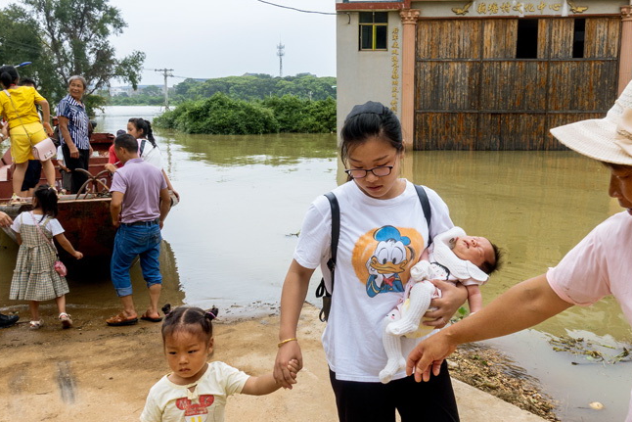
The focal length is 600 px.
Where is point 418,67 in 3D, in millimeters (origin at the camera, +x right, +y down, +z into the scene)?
(3099, -4352, 17853)

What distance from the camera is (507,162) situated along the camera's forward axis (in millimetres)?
15803

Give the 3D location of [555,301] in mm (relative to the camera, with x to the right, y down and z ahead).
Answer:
(677, 255, 1652)

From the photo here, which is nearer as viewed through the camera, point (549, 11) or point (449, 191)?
point (449, 191)

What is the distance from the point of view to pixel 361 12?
17673 millimetres

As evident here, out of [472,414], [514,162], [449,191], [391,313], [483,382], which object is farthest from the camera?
[514,162]

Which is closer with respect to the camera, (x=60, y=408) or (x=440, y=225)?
(x=440, y=225)

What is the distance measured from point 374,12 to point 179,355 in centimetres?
1696

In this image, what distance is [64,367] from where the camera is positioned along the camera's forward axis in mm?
4178

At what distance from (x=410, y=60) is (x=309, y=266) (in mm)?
16496

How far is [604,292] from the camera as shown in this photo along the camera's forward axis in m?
1.58

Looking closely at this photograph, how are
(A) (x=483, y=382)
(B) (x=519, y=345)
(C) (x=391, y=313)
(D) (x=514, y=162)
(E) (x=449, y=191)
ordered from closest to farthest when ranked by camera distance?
(C) (x=391, y=313) → (A) (x=483, y=382) → (B) (x=519, y=345) → (E) (x=449, y=191) → (D) (x=514, y=162)

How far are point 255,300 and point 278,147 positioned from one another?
1759 centimetres

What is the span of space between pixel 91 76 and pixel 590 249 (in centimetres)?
4567

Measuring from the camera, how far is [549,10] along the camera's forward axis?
55.6 feet

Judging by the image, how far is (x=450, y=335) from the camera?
1843mm

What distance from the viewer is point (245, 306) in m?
5.71

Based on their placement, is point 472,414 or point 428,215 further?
point 472,414

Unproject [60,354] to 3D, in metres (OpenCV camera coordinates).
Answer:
(-1.86, 1.05, 4.46)

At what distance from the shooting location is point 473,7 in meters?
17.2

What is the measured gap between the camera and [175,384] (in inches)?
82.8

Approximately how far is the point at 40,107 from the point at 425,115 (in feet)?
40.8

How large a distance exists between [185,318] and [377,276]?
2.23 ft
